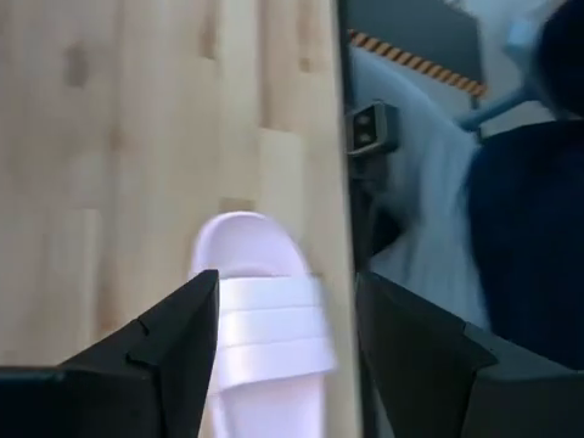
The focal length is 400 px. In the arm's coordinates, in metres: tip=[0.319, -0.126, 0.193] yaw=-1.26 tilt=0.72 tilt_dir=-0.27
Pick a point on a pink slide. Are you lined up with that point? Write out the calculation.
Pink slide: at (274, 360)
Spot straight below the gripper: (151, 308)
Error right in the image ≈ 0.076 m
Error up in the image ≈ -0.036 m
Image right, in the arm's axes = (cos(yaw), sin(yaw)) = (cos(-1.26), sin(-1.26)) = (0.306, -0.952)
Image up, in the arm's axes = (-sin(yaw), cos(yaw)) = (0.952, 0.306)
Move = error right × image right + error up × image up = 0.076 × (0.306, -0.952) + (-0.036) × (0.952, 0.306) = (-0.011, -0.083) m
Goal = tip + move = (0.319, -0.126) + (-0.011, -0.083) = (0.308, -0.209) m
Length of the move = √((-0.011)² + (-0.083)²) = 0.084 m
Lined up (within 0.02 m)? 0.084 ≥ 0.02, so no
